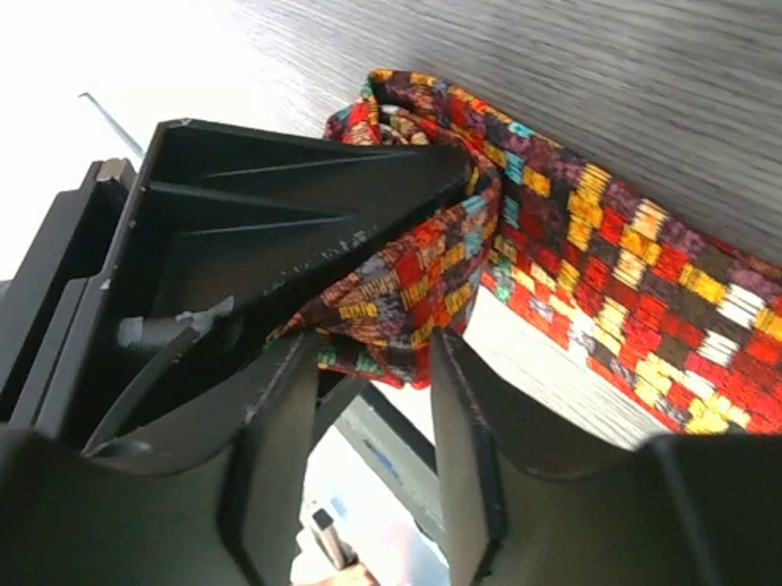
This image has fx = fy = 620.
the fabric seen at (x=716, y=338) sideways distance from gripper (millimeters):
right 70
